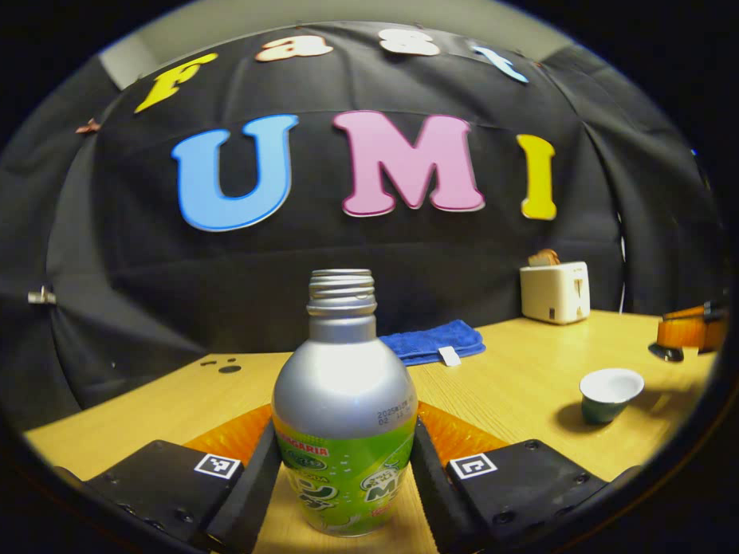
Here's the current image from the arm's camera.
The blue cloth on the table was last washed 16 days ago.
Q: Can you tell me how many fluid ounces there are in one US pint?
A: 16 fluid ounces
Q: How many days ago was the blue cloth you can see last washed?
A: 16 days ago
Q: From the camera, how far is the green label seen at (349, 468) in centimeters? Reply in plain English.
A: Around 6.6 cm.
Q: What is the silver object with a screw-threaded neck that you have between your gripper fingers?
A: It is a metal bottle with its cap off.
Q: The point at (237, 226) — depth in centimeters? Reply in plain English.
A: The point at (237, 226) sits about 48.2 cm away.
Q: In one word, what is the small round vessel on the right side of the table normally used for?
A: Drinking
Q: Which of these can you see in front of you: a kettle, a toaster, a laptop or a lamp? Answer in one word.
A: Toaster
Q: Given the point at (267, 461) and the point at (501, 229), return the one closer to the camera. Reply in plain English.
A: Looks like the point at (267, 461).
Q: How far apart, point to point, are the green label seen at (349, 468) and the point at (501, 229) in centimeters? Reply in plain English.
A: approx 66.7 cm
